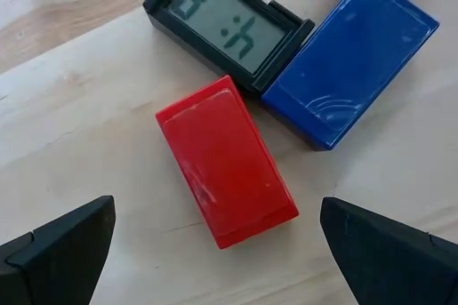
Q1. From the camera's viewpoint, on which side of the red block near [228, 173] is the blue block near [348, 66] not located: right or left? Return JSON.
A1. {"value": "left"}

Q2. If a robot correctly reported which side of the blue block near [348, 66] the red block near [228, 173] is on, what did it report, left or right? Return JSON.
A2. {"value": "left"}

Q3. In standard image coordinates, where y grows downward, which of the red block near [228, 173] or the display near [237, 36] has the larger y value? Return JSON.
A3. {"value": "the red block"}

